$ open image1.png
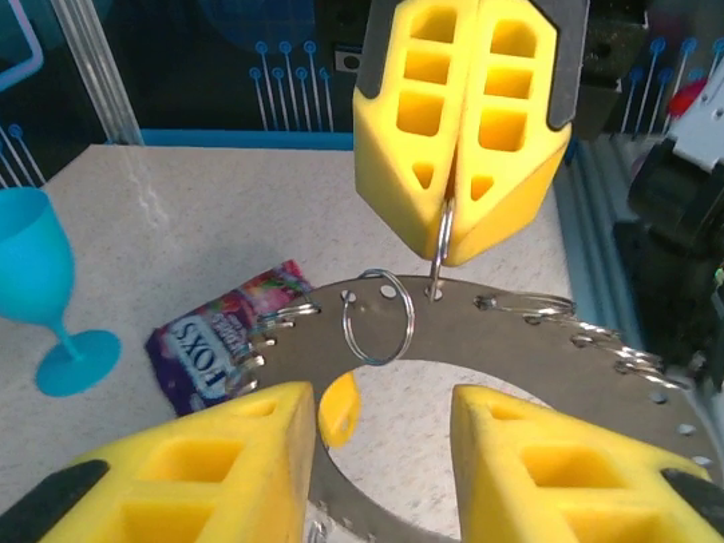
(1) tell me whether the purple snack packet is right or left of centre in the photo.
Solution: Left
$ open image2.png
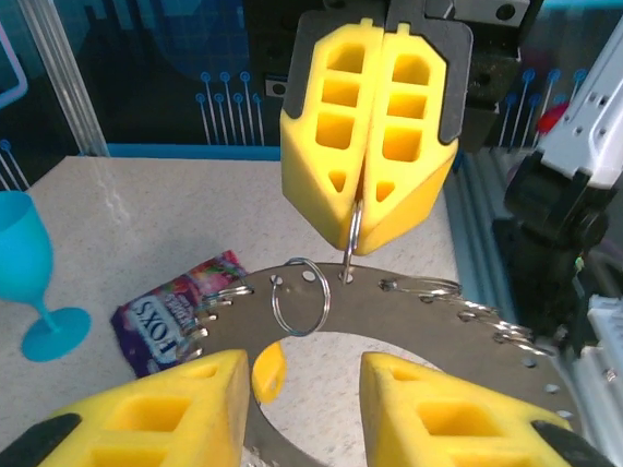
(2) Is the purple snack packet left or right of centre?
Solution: Left
